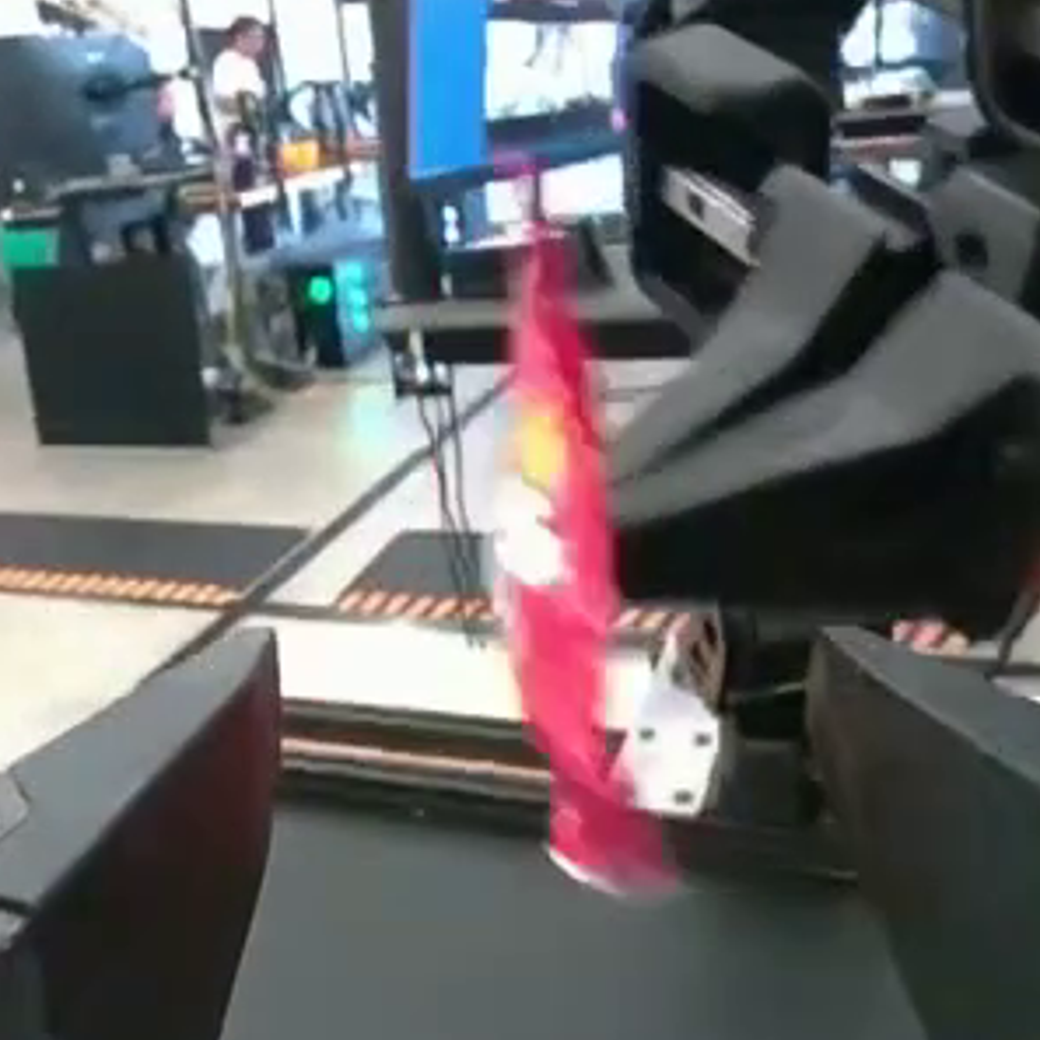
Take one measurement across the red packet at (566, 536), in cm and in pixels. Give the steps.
Real span ≈ 1.2 cm
Endpoints: (496, 548), (611, 530)
Apparent span = √((611 − 496)² + (548 − 530)²) = 116 px
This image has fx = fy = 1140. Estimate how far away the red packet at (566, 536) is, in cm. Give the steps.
Distance = focal length × real span / apparent span = 1140 × 1.2 / 116 = 11.8 cm
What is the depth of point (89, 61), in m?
4.630
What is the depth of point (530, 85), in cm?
131.4
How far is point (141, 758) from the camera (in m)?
0.077
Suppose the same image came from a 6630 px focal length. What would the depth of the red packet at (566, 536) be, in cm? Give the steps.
Distance = focal length × real span / apparent span = 6630 × 1.2 / 116 = 68.6 cm
